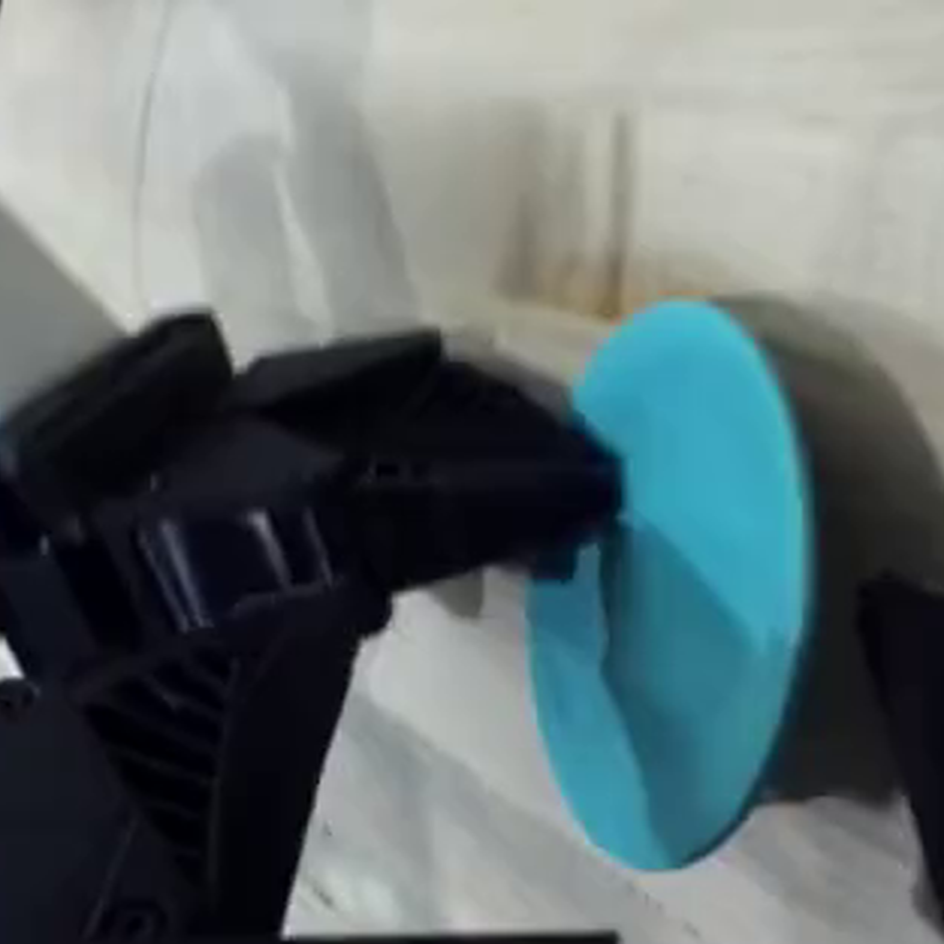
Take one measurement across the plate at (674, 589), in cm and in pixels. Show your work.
Real size ≈ 11.0 cm
Edges: (654, 870), (686, 304)
Size in the image = √((686 - 654)² + (870 - 304)²) = 567 px
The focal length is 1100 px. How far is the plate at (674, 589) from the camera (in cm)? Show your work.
Depth = focal length × real size / size in the image = 1100 × 11.0 / 567 = 21.3 cm
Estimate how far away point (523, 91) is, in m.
0.270
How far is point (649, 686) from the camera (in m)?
0.229
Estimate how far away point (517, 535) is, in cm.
23.9
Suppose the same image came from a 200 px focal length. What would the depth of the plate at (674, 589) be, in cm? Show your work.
Depth = focal length × real size / size in the image = 200 × 11.0 / 567 = 3.9 cm
